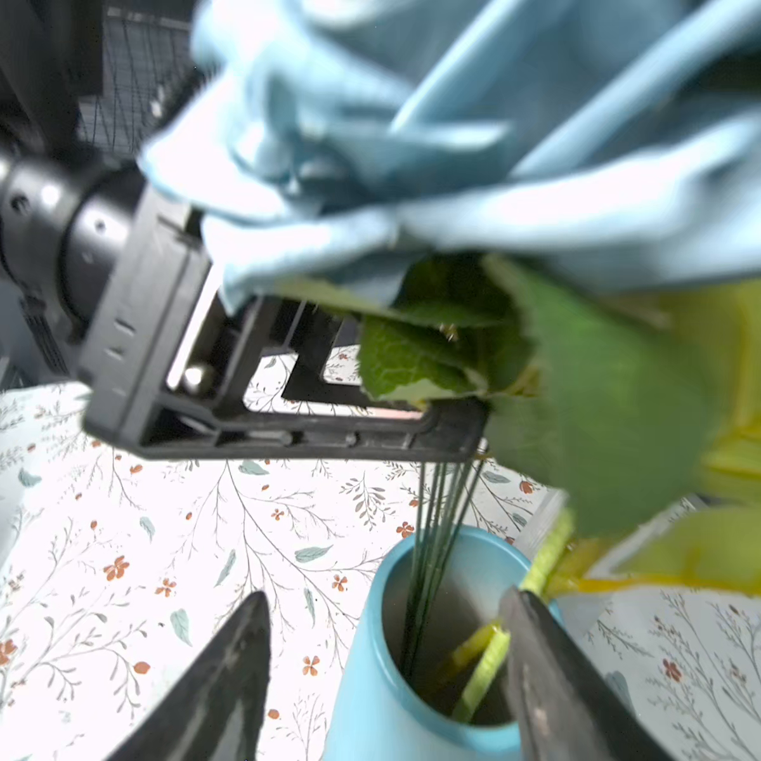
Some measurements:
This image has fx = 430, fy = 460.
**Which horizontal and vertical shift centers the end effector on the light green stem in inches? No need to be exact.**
right 1 in; down 4 in

